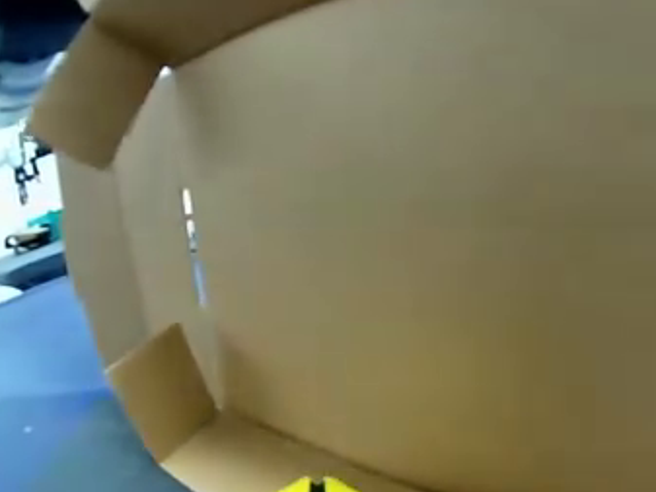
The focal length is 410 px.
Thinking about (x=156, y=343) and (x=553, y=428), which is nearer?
(x=553, y=428)

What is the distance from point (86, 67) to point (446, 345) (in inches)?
5.73

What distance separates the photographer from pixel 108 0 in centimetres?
10.1

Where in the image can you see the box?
(499, 273)

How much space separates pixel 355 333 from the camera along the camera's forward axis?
11.5cm

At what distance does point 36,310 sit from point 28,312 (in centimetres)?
1.3

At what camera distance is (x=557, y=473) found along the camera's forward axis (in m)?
0.081

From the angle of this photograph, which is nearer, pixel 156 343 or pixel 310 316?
pixel 310 316

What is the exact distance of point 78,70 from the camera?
11.4 centimetres

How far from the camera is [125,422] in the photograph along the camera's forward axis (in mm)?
161

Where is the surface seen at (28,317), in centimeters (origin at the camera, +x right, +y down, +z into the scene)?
(-34.1, 6.5, 36.8)

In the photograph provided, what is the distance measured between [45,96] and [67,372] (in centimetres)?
19.1

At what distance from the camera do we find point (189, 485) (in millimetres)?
119

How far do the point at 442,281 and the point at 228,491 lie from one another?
97 mm

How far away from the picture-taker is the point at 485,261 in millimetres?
88

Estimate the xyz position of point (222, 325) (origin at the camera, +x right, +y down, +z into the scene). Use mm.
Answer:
(-41, 30, 152)

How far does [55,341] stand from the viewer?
0.282m

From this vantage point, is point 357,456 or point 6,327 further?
point 6,327
